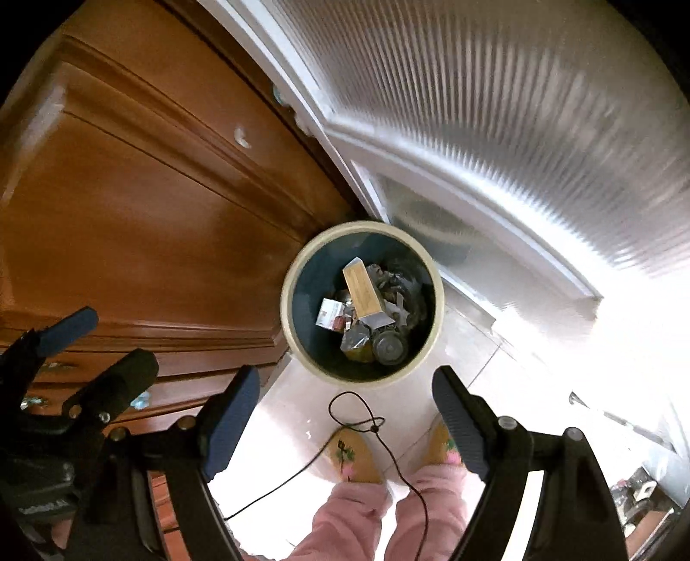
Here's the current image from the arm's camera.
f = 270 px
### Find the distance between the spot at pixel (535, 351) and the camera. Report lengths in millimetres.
approximately 383 mm

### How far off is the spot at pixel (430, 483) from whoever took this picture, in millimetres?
approximately 394 mm

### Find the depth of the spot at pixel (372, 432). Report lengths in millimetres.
approximately 559 mm

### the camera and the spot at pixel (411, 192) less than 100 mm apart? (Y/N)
N

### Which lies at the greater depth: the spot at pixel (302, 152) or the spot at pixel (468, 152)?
the spot at pixel (302, 152)

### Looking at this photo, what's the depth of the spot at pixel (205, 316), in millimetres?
approximately 318 mm

